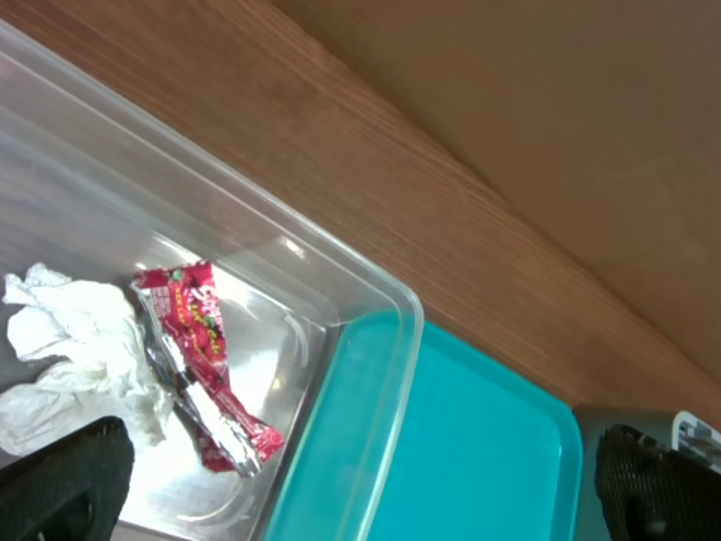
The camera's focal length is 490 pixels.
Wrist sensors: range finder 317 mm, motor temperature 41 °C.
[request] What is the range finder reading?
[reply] The range finder reads 317 mm.
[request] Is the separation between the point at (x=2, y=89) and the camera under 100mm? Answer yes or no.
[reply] No.
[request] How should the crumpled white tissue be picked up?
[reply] Pinch it gently so it doesn't tear.
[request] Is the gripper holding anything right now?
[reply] No, the gripper's jaws are open and nothing is between them.
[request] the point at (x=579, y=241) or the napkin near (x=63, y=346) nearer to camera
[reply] The napkin near (x=63, y=346).
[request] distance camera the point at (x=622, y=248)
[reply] 536mm.
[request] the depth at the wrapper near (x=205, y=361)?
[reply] 286mm.
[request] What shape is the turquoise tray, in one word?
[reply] Rectangular
